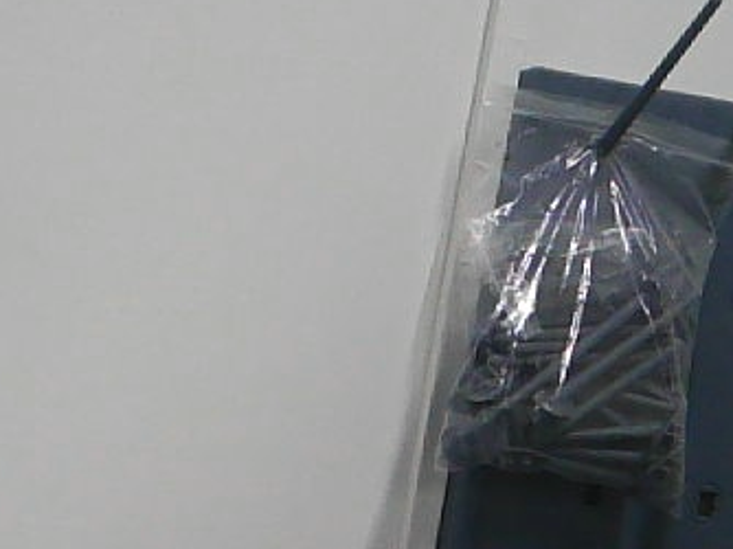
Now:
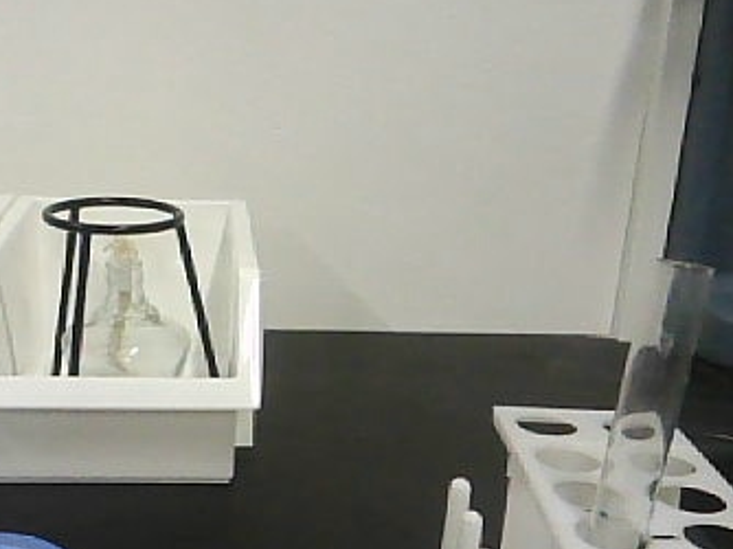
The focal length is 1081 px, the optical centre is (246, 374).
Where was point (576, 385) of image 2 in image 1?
out of view
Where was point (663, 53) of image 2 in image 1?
[409, 527]
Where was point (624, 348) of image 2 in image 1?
out of view
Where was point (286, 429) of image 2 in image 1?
out of view
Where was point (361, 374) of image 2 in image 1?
out of view
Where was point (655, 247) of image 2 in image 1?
out of view
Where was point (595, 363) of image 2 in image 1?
out of view
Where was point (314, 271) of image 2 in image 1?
out of view
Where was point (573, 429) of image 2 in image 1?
out of view
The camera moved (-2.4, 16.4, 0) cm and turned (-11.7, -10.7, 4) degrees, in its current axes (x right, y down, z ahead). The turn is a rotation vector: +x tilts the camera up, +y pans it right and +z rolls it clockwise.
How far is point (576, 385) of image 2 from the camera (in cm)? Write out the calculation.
Match in image 1: out of view, so can't triangulate
Depth: about 73.9 cm
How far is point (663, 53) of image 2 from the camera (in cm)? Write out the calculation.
Match in image 1: (409, 527)
Lens distortion: small
With the camera's turn undone = (409, 527) rotated by (11.7, 10.7, -4) degrees = (626, 287)
Parallax in y = 287 - 53 = 234 px
Pixels from centre = 287 - 374 = -87 px
Depth = (focal length * move down - pixels from centre * move ahead) / parallax = (1081 * 16.4 - (-87) * 0) / 234 = (17728.4 - 0) / 234 = 17728.4 / 234 = 75.8 cm
